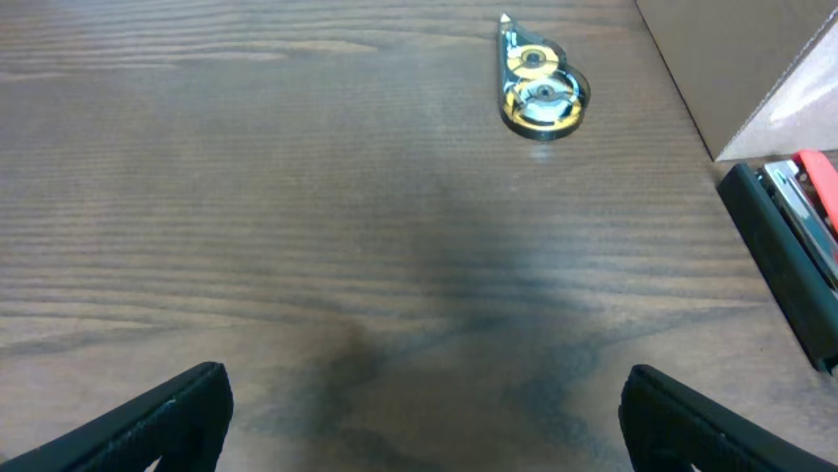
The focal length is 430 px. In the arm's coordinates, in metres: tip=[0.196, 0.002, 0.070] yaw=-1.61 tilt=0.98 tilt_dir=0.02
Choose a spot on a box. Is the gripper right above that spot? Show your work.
Box: at (749, 50)
Going straight down, the gripper lands at: (436, 425)
Gap right in the image ≈ 0.143 m
Gap up in the image ≈ 0.148 m
Image right, in the arm's axes = (cos(yaw), sin(yaw)) = (cos(-1.61), sin(-1.61)) = (-0.039, -0.999)
Image up, in the arm's axes = (-sin(yaw), cos(yaw)) = (0.999, -0.039)
Move = gap right × image right + gap up × image up = 0.143 × (-0.039, -0.999) + 0.148 × (0.999, -0.039) = (0.142, -0.149) m
Goal = tip + move = (0.196, 0.002) + (0.142, -0.149) = (0.338, -0.147) m
Distance to move = √(0.142² + (-0.149)²) = 0.206 m
Lined up (within 0.02 m)? 0.206 ≥ 0.02, so no
